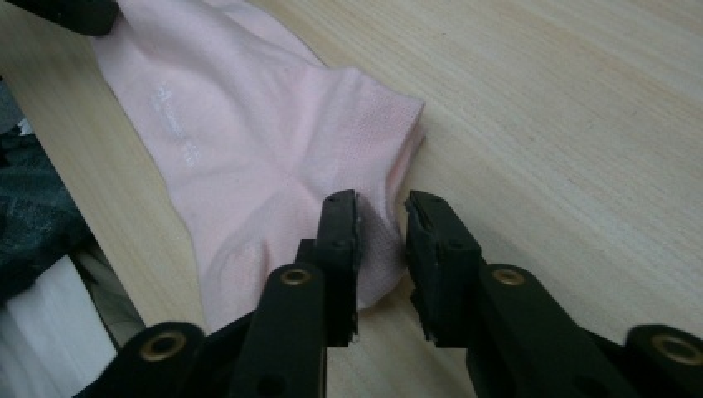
(1) Give me the range from the camera to pixel (43, 324). Report lengths in mm.
Solution: ~197 mm
(2) ok so pixel (508, 254) and pixel (121, 83), which one is further away from the camera in this shot
Solution: pixel (121, 83)
(3) So is pixel (561, 37) further from the camera than 300 mm, would you say? Write 1 for yes and 0 for no.
Solution: 0
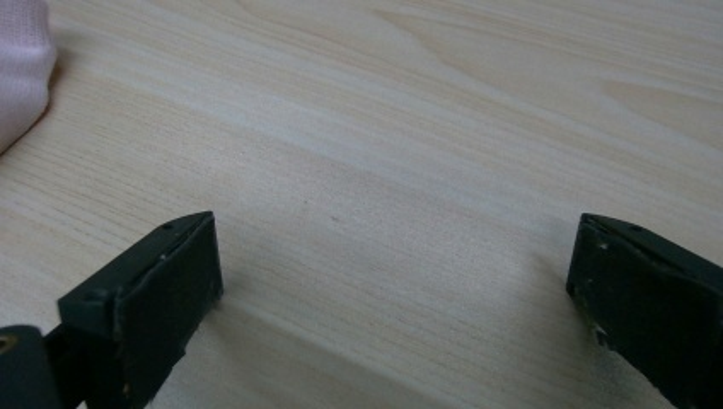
(4) Give me the range from the camera to pixel (198, 208). Report lengths in mm.
Solution: ~109 mm
(5) ok so pixel (544, 375) and pixel (234, 60), which one is further away from the camera in this shot
Solution: pixel (234, 60)
(6) So is pixel (198, 70) further from the camera than 330 mm, would you say? Write 1 for yes and 0 for no.
Solution: 0
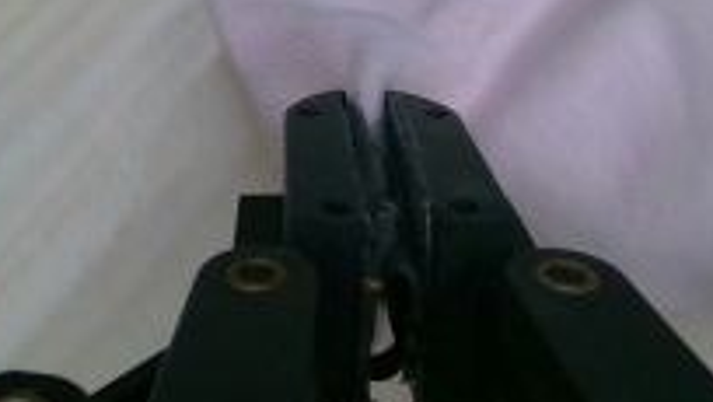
(7) Give me the range from the camera to pixel (683, 64). Report lengths in mm.
Solution: ~140 mm
(8) So is pixel (148, 92) further from the camera than 190 mm, would you say? Write 1 for yes and 0 for no.
Solution: 0
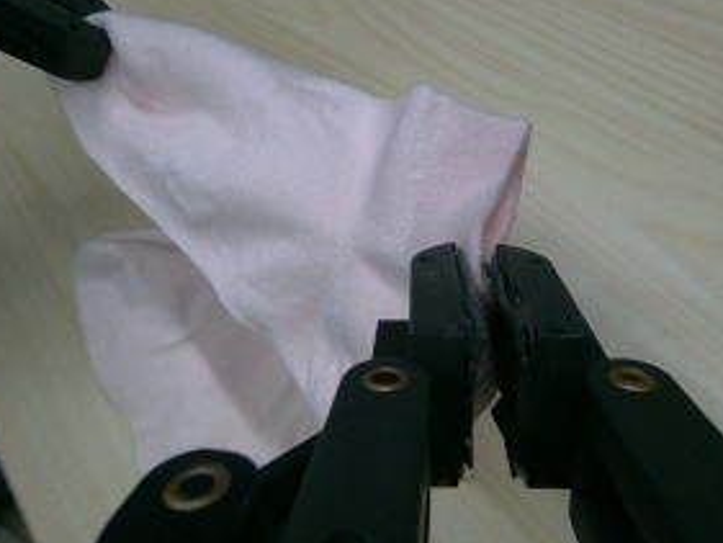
(9) Give me the range from the camera to pixel (685, 42). Report lengths in mm.
Solution: ~233 mm
(10) So is pixel (369, 477) further from the camera than 30 mm, would you say? Write 1 for yes and 0 for no.
Solution: 1
